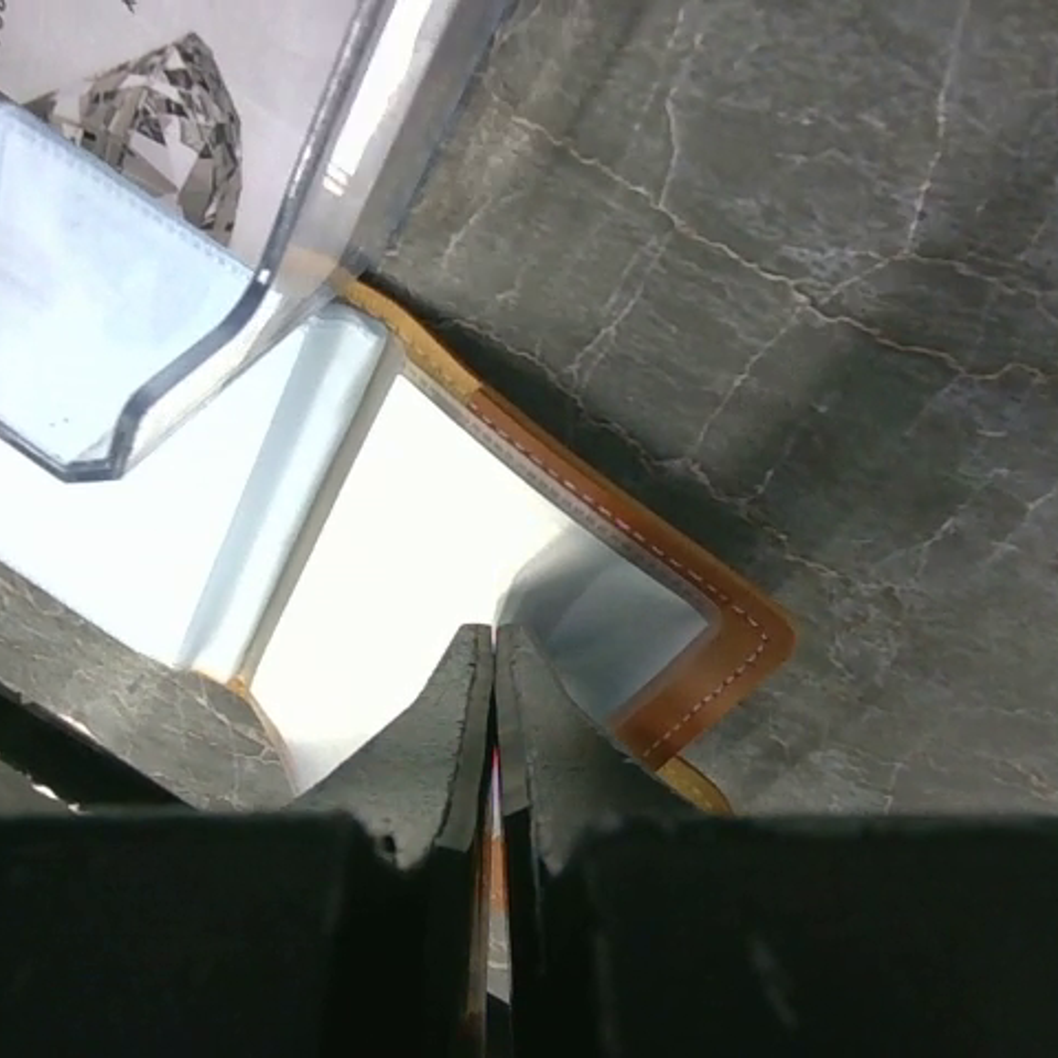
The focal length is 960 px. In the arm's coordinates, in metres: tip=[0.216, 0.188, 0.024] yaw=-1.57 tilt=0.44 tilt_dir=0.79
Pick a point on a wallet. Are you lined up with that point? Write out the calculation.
Wallet: at (355, 516)
Spot straight below the gripper: (519, 599)
Gap right in the image ≈ -0.032 m
Gap up in the image ≈ 0.007 m
Image right, in the arm's axes = (cos(yaw), sin(yaw)) = (cos(-1.57), sin(-1.57)) = (0.001, -1.000)
Image up, in the arm's axes = (-sin(yaw), cos(yaw)) = (1.000, 0.001)
Move = gap right · image right + gap up · image up = -0.032 · (0.001, -1.000) + 0.007 · (1.000, 0.001) = (0.007, 0.032) m
Goal = tip + move = (0.216, 0.188) + (0.007, 0.032) = (0.223, 0.220) m
Distance to move = √(0.007² + 0.032²) = 0.033 m
Lined up (within 0.02 m)? 0.033 ≥ 0.02, so no
